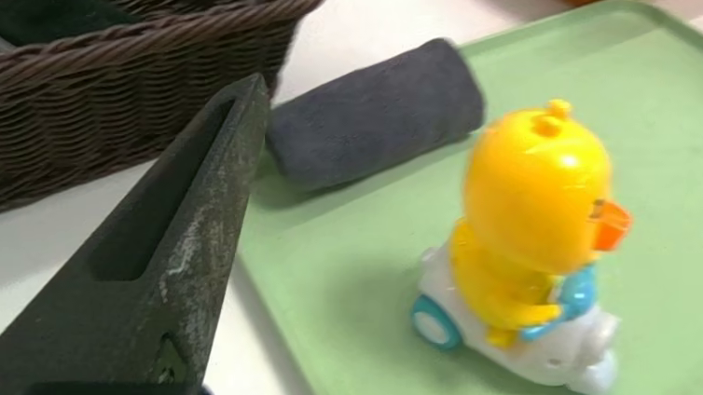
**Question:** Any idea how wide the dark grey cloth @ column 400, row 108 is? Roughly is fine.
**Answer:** 5 cm

